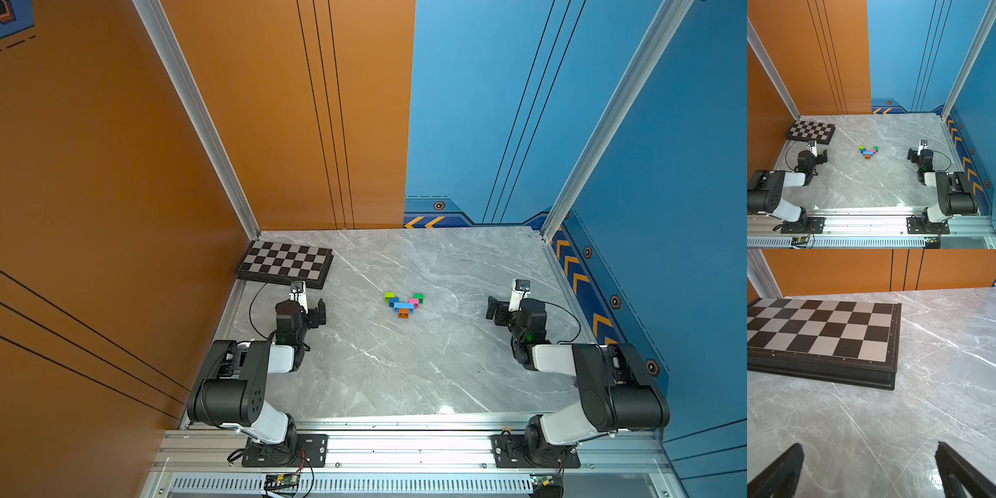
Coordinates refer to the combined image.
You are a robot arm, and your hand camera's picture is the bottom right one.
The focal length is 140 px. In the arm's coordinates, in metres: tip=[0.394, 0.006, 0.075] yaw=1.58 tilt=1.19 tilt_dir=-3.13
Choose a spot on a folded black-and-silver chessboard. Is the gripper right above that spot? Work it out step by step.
Folded black-and-silver chessboard: at (813, 331)
Spot straight below the gripper: (872, 467)
Error right in the image: about -0.089 m
Error up in the image: about 0.166 m
Image right, in the arm's axes = (cos(yaw), sin(yaw)) = (cos(1.58), sin(1.58)) = (-0.009, 1.000)
Image up, in the arm's axes = (-sin(yaw), cos(yaw)) = (-1.000, -0.009)
Move = error right * image right + error up * image up = -0.089 * (-0.009, 1.000) + 0.166 * (-1.000, -0.009) = (-0.165, -0.090) m
Target = tip + move = (0.394, 0.006) + (-0.165, -0.090) = (0.229, -0.084) m
Length of the move = sqrt((-0.165)^2 + (-0.090)^2) = 0.188 m
Lined up (within 0.02 m)? 0.188 >= 0.02, so no
